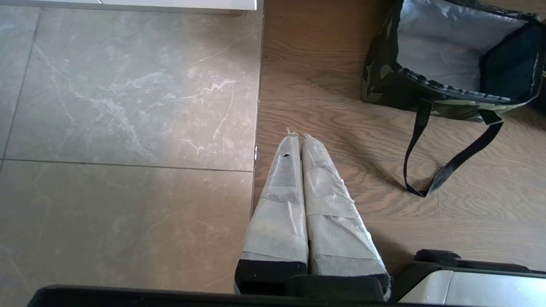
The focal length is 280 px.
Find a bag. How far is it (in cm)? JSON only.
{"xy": [454, 67], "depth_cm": 70.1}
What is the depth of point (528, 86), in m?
0.53
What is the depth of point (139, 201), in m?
0.63
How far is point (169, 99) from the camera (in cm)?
69.1
